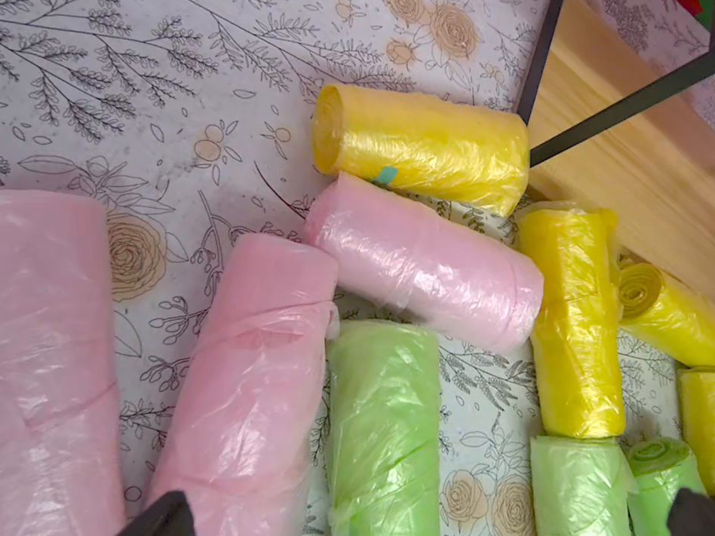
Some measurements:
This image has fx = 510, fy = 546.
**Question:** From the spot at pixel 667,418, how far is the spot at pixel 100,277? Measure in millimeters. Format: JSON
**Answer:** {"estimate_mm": 396}

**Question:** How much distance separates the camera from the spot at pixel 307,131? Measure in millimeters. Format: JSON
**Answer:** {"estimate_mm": 302}

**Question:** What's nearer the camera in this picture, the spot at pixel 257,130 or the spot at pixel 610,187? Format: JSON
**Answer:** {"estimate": "spot at pixel 257,130"}

